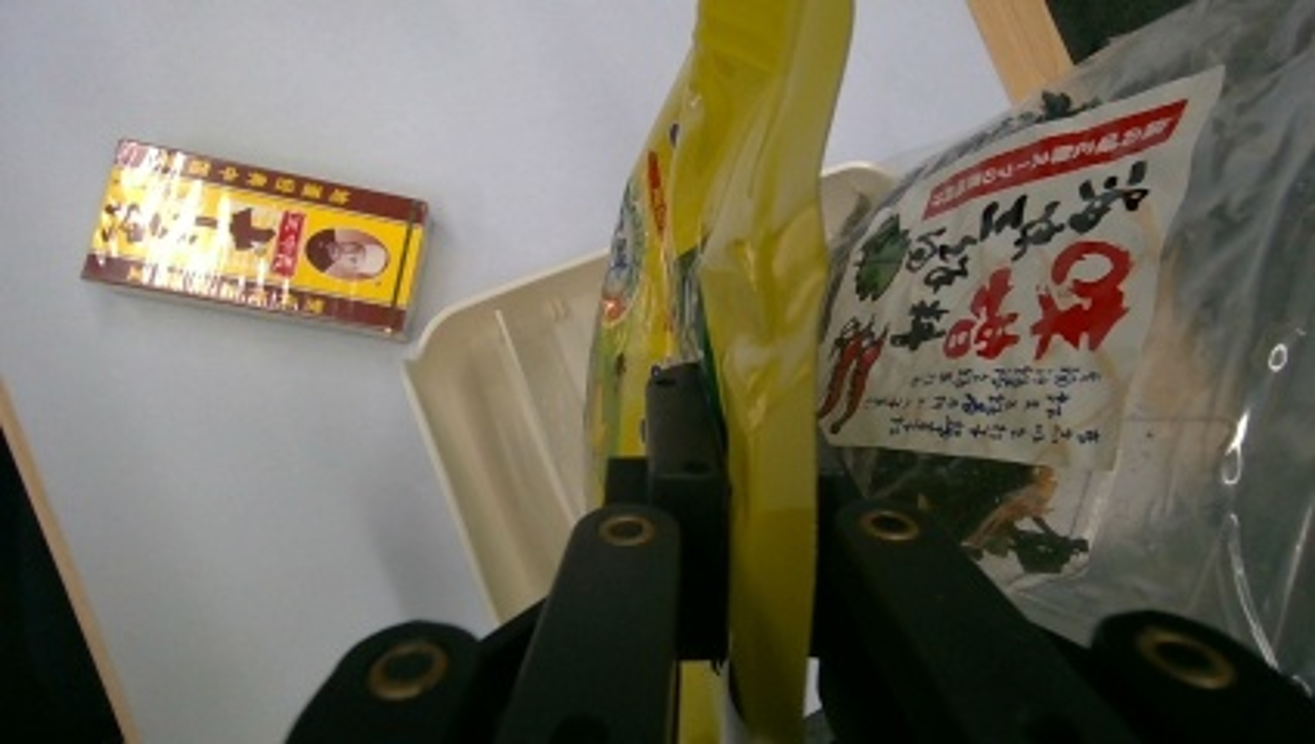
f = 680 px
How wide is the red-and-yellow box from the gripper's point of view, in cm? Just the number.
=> 5.8
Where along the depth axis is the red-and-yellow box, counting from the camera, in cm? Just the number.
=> 27.1
